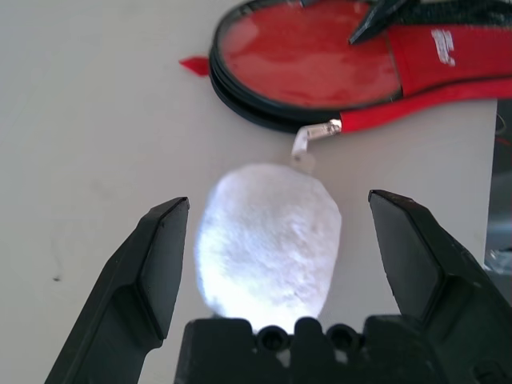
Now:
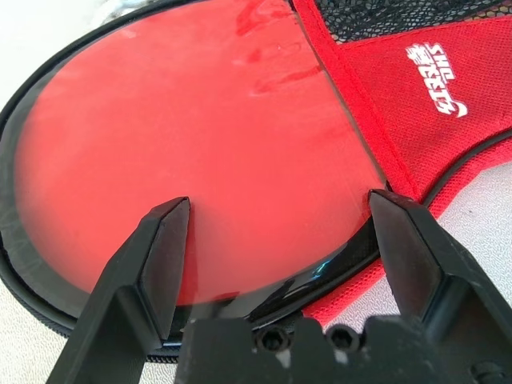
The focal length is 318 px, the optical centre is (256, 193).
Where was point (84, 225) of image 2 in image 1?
[249, 82]
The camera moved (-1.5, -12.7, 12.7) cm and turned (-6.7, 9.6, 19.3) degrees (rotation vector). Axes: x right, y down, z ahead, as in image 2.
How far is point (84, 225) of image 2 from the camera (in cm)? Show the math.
Match in image 1: (249, 82)
Lens distortion: small
Corrected for the turn = (249, 82) rotated by (6.7, -9.6, -19.3) degrees = (148, 54)
Disparity in y = 54 - 225 = -171 px
Pixels from centre = 54 - 193 = -139 px
Depth = (focal length × move down - pixels from centre × move ahead) / disparity = (318 × (-12.7) - (-139) × 12.7) / (-171) = (-4038.6 - (-1765.3)) / (-171) = -2273.3 / (-171) = 13.3 cm
